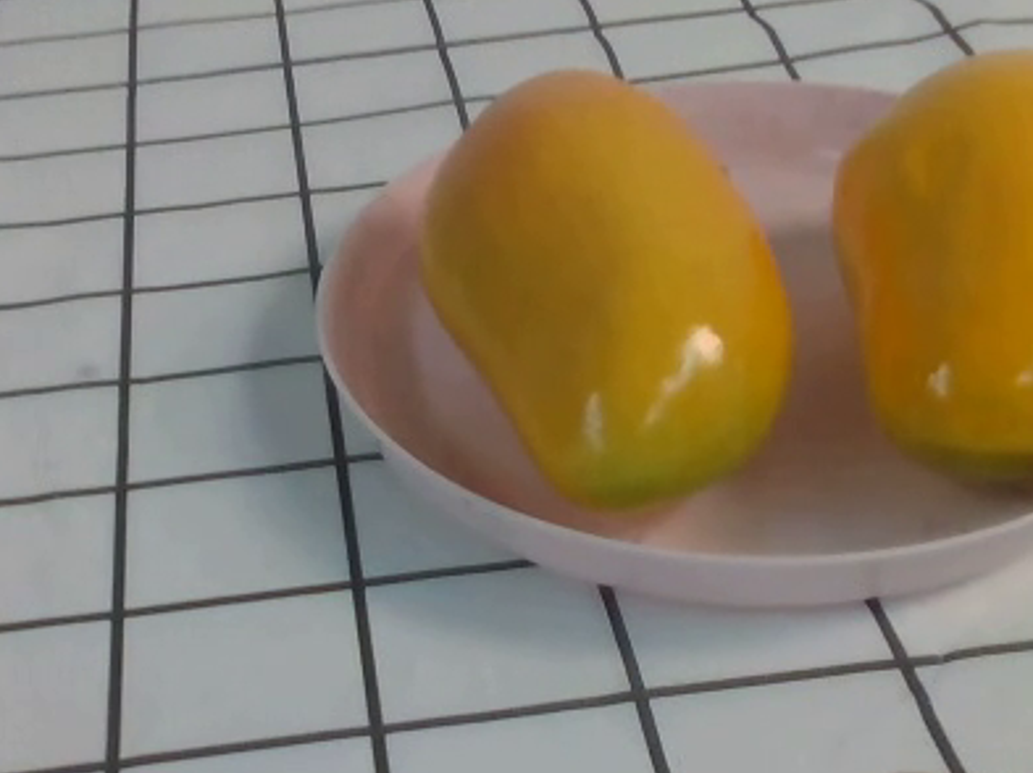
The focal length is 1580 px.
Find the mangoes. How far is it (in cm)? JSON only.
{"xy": [603, 282], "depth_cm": 29.8}
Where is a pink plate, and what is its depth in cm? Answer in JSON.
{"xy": [734, 553], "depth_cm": 30.5}
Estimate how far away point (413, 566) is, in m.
0.317
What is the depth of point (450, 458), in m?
0.332
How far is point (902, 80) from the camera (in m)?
0.447
